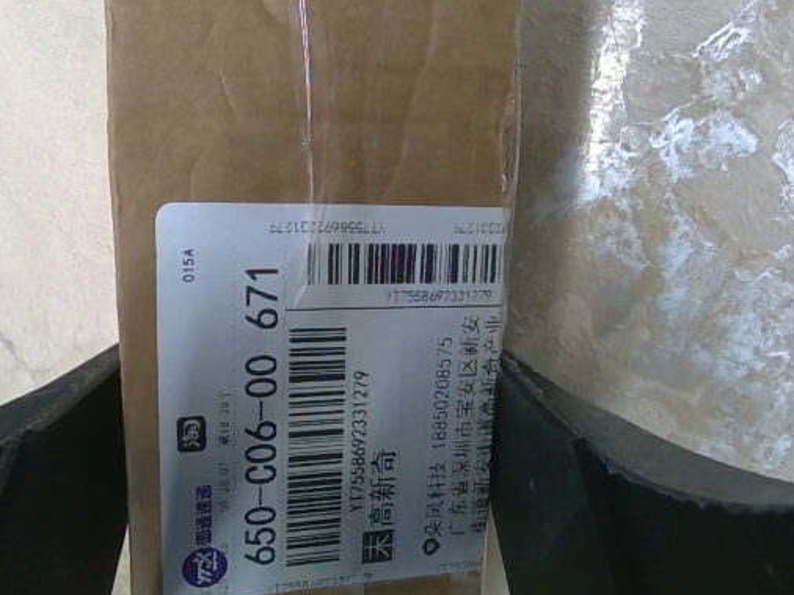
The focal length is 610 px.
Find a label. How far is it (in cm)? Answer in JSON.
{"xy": [330, 332], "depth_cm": 11.4}
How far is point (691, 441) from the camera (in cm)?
15.6
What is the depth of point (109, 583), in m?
0.112
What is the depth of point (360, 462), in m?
0.117
